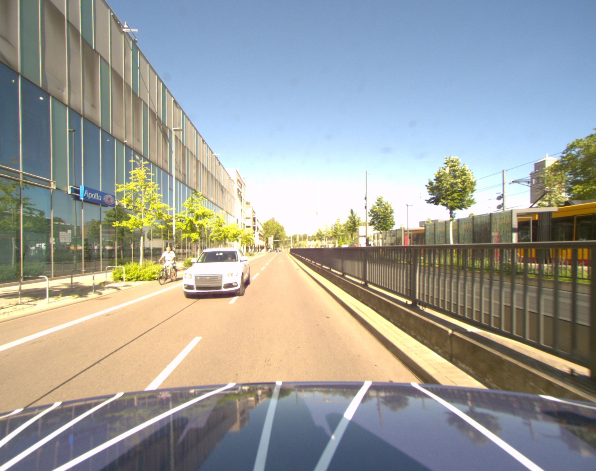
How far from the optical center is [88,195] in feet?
46.5

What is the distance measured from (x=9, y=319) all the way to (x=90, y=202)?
33.7ft

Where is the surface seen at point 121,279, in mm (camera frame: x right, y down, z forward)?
(-9035, 2213, 12686)

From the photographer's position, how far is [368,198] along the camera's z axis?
30.1 metres

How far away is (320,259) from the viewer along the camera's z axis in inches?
572

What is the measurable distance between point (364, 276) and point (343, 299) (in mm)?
1301

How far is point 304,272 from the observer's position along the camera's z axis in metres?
16.8

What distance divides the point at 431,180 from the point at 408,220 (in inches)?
305

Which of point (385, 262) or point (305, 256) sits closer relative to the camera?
point (385, 262)

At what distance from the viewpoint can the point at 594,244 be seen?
13012mm

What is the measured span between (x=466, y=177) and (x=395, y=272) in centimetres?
1235

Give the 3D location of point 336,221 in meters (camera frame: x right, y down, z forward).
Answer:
(6.16, -2.25, 44.82)

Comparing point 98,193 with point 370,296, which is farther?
point 98,193

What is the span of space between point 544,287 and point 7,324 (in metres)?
9.94

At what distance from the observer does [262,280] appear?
13.7 m

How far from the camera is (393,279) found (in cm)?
509

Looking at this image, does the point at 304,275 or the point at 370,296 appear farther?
the point at 304,275

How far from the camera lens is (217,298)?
878 centimetres

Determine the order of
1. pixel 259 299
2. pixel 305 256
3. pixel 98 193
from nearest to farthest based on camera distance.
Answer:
1. pixel 259 299
2. pixel 98 193
3. pixel 305 256

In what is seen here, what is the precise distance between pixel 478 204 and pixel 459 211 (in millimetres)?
863

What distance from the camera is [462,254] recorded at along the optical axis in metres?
12.1

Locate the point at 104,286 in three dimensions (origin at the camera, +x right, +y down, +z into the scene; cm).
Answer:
(-921, 240, 1173)

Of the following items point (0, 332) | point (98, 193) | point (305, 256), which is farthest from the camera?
point (305, 256)
